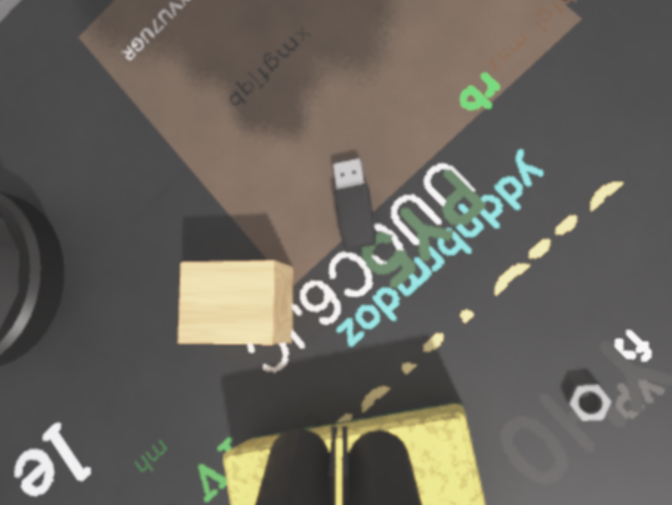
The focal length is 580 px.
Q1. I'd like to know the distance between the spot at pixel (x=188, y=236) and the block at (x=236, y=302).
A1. 5.6 cm

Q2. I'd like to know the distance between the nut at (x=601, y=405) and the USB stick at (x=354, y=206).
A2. 12.5 cm

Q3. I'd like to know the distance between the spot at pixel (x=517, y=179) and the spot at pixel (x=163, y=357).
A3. 17.8 cm

